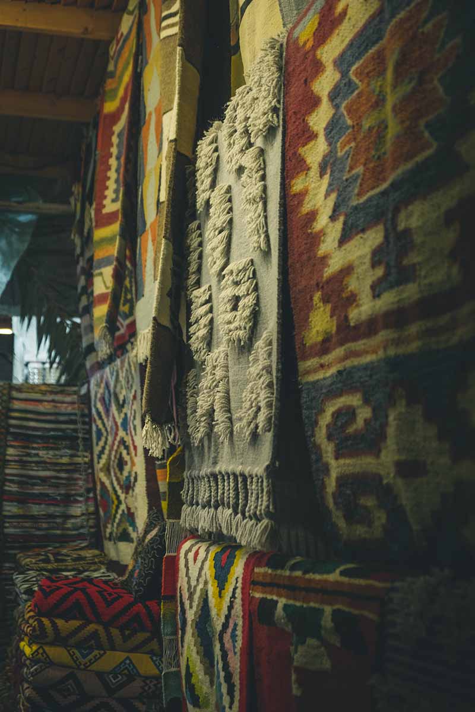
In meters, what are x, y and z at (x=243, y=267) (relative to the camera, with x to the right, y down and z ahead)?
(0.01, -0.15, 1.26)

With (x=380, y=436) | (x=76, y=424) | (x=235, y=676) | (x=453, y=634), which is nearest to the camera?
(x=453, y=634)

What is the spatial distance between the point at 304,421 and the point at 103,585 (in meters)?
1.27

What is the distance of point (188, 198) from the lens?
1.63m

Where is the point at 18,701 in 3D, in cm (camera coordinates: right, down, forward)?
(-64, 101, 211)

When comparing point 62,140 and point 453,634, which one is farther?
point 62,140

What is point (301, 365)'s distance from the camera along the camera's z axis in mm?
1092

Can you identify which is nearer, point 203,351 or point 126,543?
point 203,351

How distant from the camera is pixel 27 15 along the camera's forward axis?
109 inches

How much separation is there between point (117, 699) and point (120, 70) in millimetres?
2178

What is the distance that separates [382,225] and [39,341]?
3.93 metres

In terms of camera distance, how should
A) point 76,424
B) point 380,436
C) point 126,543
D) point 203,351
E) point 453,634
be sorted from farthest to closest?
point 76,424
point 126,543
point 203,351
point 380,436
point 453,634

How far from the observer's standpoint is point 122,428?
298 centimetres

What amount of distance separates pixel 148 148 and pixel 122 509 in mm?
1514

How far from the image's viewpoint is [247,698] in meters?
1.09

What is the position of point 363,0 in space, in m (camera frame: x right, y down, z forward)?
(0.17, -0.47, 0.96)

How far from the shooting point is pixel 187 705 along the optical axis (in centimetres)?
140

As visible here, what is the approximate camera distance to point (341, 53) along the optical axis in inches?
40.1

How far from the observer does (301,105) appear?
3.75ft

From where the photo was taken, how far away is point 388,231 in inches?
34.2

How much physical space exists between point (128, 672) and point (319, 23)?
1604mm

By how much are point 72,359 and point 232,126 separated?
3.32m

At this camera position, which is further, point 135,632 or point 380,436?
point 135,632
